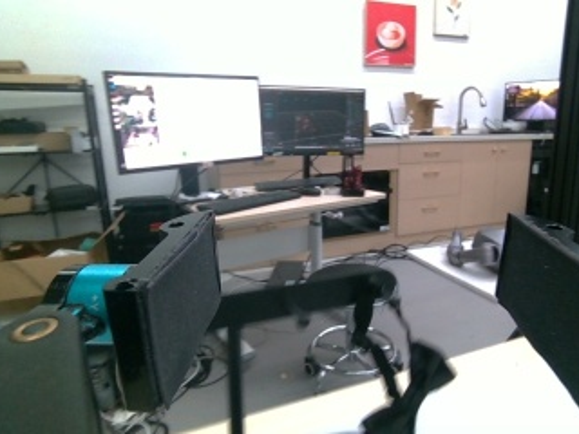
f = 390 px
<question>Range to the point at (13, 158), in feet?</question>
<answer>approximately 9.0 feet</answer>
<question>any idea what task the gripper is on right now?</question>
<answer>No clear task is visible; the jaws are open with a black frame-like object in view between them.</answer>
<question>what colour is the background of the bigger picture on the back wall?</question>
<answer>It's red.</answer>
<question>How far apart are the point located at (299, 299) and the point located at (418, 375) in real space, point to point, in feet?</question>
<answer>approximately 0.5 feet</answer>
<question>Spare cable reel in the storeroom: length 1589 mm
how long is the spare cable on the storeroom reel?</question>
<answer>1589 mm</answer>
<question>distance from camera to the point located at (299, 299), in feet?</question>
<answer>approximately 0.9 feet</answer>
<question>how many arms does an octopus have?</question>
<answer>Eight arms</answer>
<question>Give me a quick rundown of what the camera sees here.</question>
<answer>Two dark gripper jaws frame the view of a workroom with a desk holding two monitors, and a wheeled stool in front of it. Behind the desk are wooden cabinets with a counter and a sink faucet, and there are shelves and an open cardboard box on the left. Cables run across the grey floor and a couple of pictures hang on the white wall.</answer>
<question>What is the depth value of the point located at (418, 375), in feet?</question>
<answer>approximately 1.1 feet</answer>
